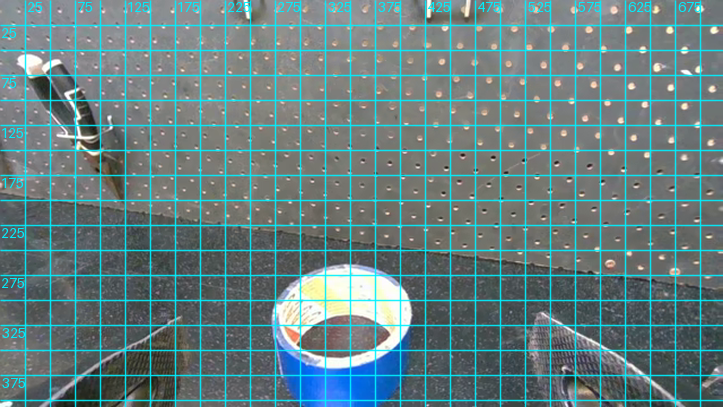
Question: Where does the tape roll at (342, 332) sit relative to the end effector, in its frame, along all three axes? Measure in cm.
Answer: 1.6 to the left, then 15.0 down, then 13.5 forward

